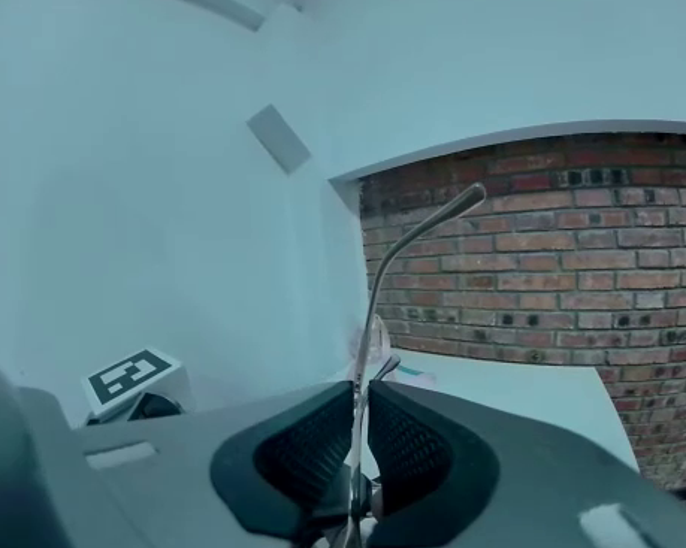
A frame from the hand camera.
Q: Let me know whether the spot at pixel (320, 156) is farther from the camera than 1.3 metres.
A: nope
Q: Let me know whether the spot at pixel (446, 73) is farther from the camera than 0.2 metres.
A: yep
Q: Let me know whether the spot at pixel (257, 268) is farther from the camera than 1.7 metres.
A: nope
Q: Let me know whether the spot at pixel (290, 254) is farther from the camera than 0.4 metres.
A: yep
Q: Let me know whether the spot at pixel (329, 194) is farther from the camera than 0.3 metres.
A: yep
